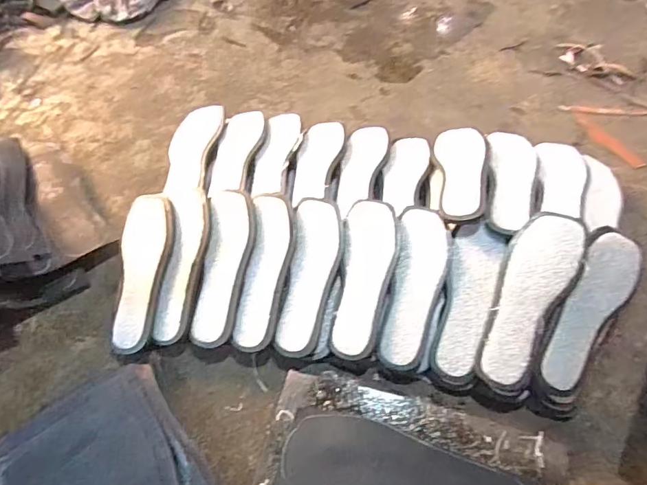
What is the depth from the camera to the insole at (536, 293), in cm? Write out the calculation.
Edge pixels: (561, 215), (501, 395)
Real size parallel to the image plane ≈ 24.7 cm
Size in the image = √((561 - 501)² + (395 - 215)²) = 190 px
Focal length ≈ 430 px
Depth = focal length · real size / size in the image = 430 · 24.7 / 190 = 55.9 cm
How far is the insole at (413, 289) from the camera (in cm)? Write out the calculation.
Edge pixels: (428, 210), (402, 371)
Real size parallel to the image plane ≈ 22.7 cm
Size in the image = √((428 - 402)² + (371 - 210)²) = 163 px
Depth = focal length · real size / size in the image = 430 · 22.7 / 163 = 59.9 cm
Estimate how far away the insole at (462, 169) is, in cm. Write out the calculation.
Edge pixels: (457, 128), (467, 221)
Real size parallel to the image plane ≈ 14.7 cm
Size in the image = √((467 - 457)² + (221 - 128)²) = 94 px
Depth = focal length · real size / size in the image = 430 · 14.7 / 94 = 67.2 cm
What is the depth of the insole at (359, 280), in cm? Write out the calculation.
Edge pixels: (375, 201), (355, 360)
Real size parallel to the image plane ≈ 22.5 cm
Size in the image = √((375 - 355)² + (360 - 201)²) = 160 px
Depth = focal length · real size / size in the image = 430 · 22.5 / 160 = 60.5 cm
